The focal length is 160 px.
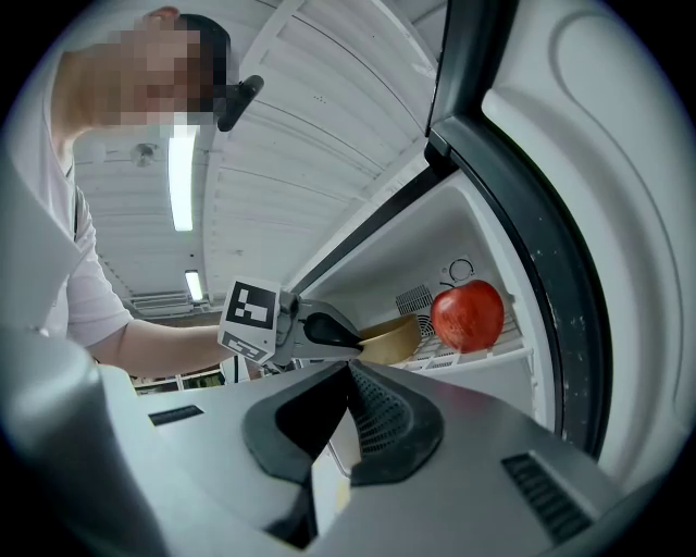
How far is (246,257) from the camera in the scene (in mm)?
2733

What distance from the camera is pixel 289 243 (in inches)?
113.79

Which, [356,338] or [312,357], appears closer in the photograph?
[312,357]

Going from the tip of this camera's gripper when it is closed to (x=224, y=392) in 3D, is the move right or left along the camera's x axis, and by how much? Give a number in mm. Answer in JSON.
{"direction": "left", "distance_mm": 44}

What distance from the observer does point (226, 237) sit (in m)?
2.098

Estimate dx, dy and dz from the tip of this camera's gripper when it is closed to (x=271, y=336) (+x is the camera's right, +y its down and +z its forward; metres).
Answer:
(-0.079, 0.012, 0.060)

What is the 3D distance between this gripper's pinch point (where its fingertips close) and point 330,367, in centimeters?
1.1

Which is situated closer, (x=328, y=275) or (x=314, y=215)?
(x=328, y=275)

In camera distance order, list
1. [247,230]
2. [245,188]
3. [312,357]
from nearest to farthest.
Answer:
[312,357]
[245,188]
[247,230]

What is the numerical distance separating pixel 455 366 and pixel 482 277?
0.664 ft

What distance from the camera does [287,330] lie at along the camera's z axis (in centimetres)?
19.8

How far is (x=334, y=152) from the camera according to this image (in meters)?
1.582

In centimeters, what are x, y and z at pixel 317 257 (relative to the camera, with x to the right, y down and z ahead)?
(-65.2, -42.4, 331.5)

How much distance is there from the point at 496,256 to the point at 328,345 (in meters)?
0.215

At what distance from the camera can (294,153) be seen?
143.3 cm

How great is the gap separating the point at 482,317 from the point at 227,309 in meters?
0.251

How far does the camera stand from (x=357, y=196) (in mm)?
2141

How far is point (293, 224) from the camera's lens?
248.5 centimetres

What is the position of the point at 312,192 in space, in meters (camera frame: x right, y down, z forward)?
(-0.482, -1.148, 2.022)

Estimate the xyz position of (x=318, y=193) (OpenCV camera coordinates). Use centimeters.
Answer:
(-41.9, -116.0, 208.1)

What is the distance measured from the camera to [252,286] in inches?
7.24

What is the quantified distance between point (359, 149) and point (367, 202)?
795mm

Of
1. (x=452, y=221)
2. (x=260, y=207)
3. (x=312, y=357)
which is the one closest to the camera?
(x=452, y=221)

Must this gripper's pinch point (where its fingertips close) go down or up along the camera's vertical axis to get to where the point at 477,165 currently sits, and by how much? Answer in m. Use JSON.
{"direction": "up", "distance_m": 0.113}

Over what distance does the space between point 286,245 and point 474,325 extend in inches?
123.90

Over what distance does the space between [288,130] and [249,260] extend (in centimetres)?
239.5
